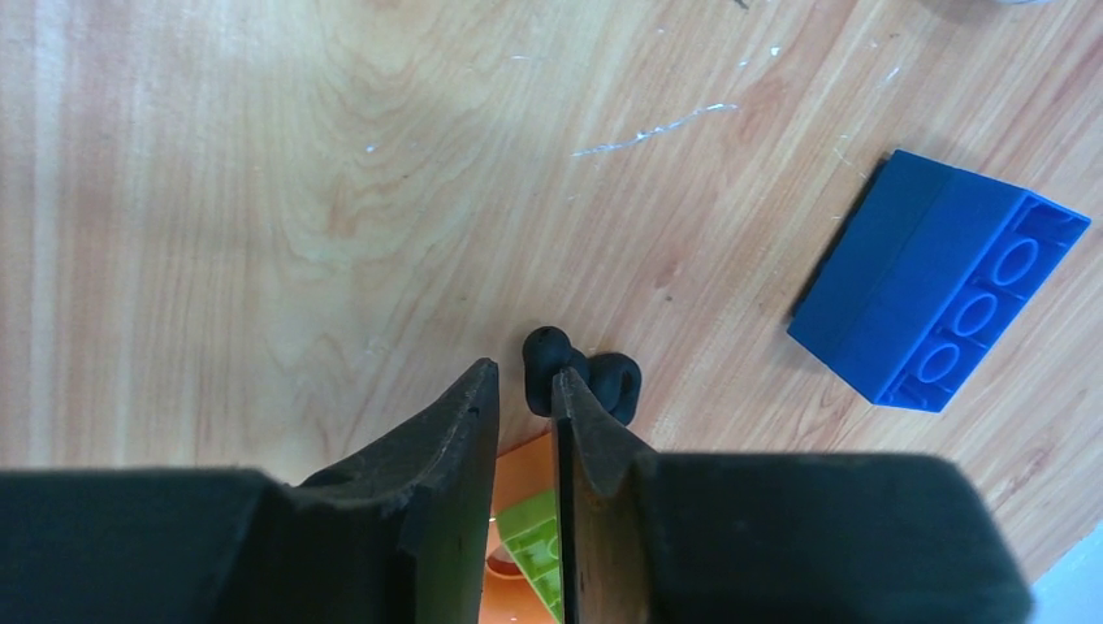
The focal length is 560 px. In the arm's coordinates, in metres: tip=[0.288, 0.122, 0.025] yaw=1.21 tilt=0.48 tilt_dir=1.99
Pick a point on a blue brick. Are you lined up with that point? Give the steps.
Blue brick: at (951, 247)
Where the gripper would land: (510, 351)
Gap right in the image ~ 0.107 m
Gap up in the image ~ 0.031 m
Image right, in the arm's axes = (cos(yaw), sin(yaw)) = (cos(1.21), sin(1.21)) = (0.353, 0.936)
Image up, in the arm's axes = (-sin(yaw), cos(yaw)) = (-0.936, 0.353)
Move = gap right * image right + gap up * image up = 0.107 * (0.353, 0.936) + 0.031 * (-0.936, 0.353) = (0.009, 0.111) m
New position = tip + move = (0.288, 0.122) + (0.009, 0.111) = (0.297, 0.233) m
Length of the move = sqrt(0.009**2 + 0.111**2) = 0.111 m
Lined up (within 0.02 m)? 0.111 >= 0.02, so no
